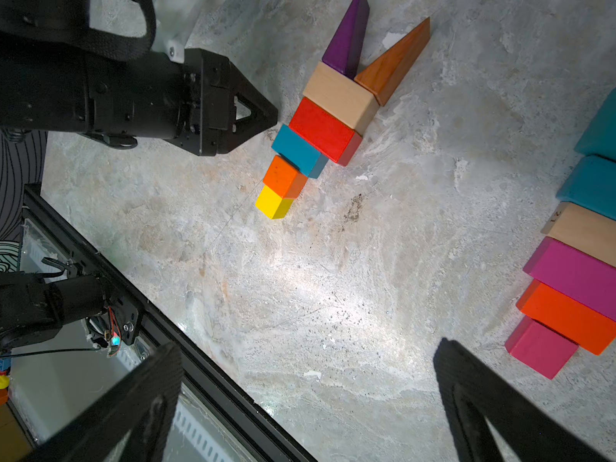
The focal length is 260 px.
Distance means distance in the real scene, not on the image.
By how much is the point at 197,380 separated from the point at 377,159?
1.129 feet

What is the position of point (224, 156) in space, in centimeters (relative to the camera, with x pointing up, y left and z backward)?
(8.2, 9.9, -30.6)

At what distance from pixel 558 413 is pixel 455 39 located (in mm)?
282

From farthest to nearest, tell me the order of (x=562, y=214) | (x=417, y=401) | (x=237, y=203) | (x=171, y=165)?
(x=171, y=165)
(x=237, y=203)
(x=417, y=401)
(x=562, y=214)

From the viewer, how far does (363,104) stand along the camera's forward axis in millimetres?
217

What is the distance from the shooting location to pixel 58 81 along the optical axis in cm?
14.8

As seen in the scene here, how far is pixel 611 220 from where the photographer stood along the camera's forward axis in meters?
0.171

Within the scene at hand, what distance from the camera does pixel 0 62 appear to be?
129mm

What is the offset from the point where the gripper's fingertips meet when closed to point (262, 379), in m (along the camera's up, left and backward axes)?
(-0.112, 0.052, -0.208)

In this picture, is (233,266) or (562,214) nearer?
(562,214)

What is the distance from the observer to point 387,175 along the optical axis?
9.33 inches

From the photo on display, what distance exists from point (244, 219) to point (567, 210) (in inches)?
10.93

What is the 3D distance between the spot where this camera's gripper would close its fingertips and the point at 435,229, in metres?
0.177

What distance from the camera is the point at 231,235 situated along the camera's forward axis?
1.014 ft

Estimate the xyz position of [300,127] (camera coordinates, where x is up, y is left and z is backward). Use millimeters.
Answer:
(89, 7, -238)

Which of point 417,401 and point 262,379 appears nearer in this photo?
point 417,401

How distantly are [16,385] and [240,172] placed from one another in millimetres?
776

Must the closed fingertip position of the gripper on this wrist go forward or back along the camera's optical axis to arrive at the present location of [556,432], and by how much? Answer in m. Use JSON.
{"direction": "back", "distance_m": 0.035}

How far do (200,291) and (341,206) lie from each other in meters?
0.212

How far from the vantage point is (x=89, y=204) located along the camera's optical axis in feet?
1.375

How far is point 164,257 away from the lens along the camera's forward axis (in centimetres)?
35.7

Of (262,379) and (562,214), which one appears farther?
(262,379)

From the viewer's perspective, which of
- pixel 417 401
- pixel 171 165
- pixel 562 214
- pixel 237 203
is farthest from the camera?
pixel 171 165

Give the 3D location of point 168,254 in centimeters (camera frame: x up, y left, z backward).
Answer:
(-3.0, 19.2, -35.3)

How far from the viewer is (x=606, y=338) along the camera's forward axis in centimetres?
17.9

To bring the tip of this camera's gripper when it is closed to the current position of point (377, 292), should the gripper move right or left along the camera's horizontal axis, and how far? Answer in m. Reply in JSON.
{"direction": "right", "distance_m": 0.066}

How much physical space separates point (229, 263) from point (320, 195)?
13.8cm
